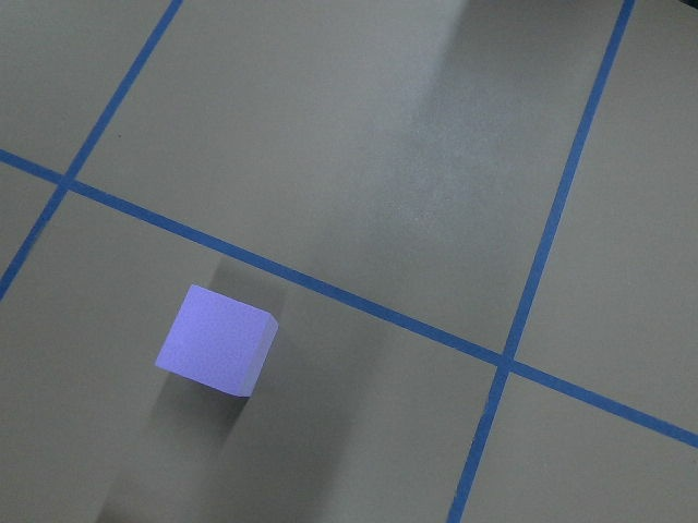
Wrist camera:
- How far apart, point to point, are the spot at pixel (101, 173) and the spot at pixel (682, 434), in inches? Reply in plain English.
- Straight line: 20.7 in.
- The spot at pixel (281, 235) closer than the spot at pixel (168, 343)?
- no
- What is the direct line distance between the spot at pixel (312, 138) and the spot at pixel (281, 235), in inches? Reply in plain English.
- About 3.7 in.
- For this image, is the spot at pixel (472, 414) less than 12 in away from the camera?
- no
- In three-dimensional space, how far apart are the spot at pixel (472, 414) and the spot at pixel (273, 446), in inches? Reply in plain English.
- It comes to 6.2 in.
